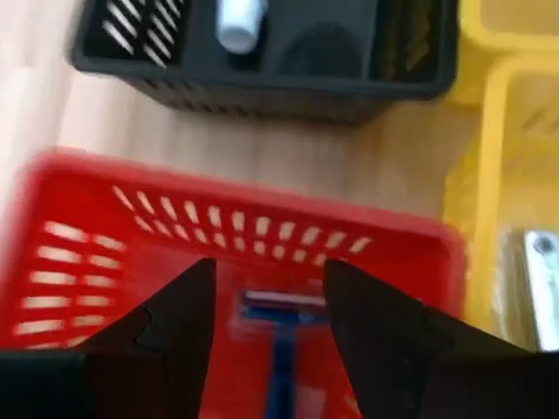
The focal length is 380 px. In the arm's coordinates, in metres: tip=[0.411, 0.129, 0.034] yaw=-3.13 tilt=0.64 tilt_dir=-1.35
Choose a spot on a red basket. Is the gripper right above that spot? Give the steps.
Red basket: at (161, 258)
Where the gripper would land: (279, 288)
Error right in the picture ≈ -0.047 m
Error up in the picture ≈ 0.013 m
Picture right, in the arm's axes = (cos(yaw), sin(yaw)) = (cos(-3.13), sin(-3.13)) = (-1.000, -0.012)
Picture up, in the arm's axes = (-sin(yaw), cos(yaw)) = (0.012, -1.000)
Move = error right × picture right + error up × picture up = -0.047 × (-1.000, -0.012) + 0.013 × (0.012, -1.000) = (0.047, -0.012) m
Goal = tip + move = (0.411, 0.129) + (0.047, -0.012) = (0.458, 0.117) m
Distance to move = √(0.047² + (-0.012)²) = 0.049 m
Lined up (within 0.02 m)? 0.049 ≥ 0.02, so no
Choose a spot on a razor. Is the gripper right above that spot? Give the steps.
Razor: at (277, 338)
Where the gripper would land: (279, 288)
Error right in the picture ≈ -0.001 m
Error up in the picture ≈ -0.018 m
Picture right, in the arm's axes = (cos(yaw), sin(yaw)) = (cos(-3.13), sin(-3.13)) = (-1.000, -0.012)
Picture up, in the arm's axes = (-sin(yaw), cos(yaw)) = (0.012, -1.000)
Move = error right × picture right + error up × picture up = -0.001 × (-1.000, -0.012) + (-0.018) × (0.012, -1.000) = (0.001, 0.018) m
Goal = tip + move = (0.411, 0.129) + (0.001, 0.018) = (0.412, 0.147) m
Distance to move = √(0.001² + 0.018²) = 0.018 m
Lined up (within 0.02 m)? 0.018 < 0.02, so yes
